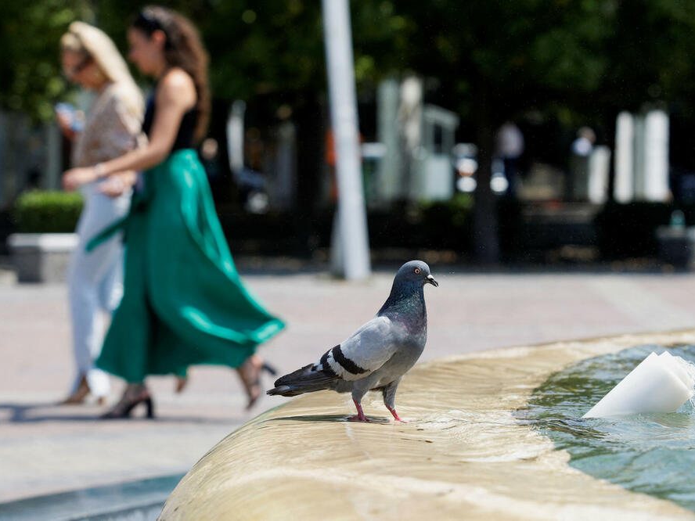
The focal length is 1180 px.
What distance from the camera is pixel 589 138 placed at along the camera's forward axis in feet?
109

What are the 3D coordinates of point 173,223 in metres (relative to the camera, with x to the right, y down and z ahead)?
(-0.79, -0.17, 5.40)

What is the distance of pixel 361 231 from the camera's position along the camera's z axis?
14.9 metres

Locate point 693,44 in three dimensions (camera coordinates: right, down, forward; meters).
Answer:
(5.01, -3.14, 17.16)

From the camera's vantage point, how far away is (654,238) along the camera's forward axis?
19.4 meters

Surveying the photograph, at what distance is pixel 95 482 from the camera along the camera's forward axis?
401cm

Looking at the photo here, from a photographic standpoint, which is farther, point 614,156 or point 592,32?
point 614,156

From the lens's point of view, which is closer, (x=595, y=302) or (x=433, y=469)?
(x=433, y=469)

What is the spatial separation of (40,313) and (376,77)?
8808mm

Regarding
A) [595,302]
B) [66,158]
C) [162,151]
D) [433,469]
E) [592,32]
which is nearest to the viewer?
[433,469]

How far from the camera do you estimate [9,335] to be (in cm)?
958

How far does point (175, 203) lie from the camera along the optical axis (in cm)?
542

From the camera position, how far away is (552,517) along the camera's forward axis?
43.7 inches

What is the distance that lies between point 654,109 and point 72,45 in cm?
1435

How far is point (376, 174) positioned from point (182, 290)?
2158 cm

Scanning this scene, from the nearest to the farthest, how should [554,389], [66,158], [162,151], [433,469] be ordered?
1. [433,469]
2. [554,389]
3. [162,151]
4. [66,158]

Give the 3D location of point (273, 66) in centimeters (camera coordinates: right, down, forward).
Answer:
(-108, -284, 1727)

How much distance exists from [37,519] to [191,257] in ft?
8.95

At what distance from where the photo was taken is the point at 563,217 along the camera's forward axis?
20.8m

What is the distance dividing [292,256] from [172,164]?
1472 centimetres

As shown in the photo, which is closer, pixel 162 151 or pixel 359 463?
pixel 359 463

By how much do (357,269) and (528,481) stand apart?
533 inches

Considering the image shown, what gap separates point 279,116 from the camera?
24.1 metres
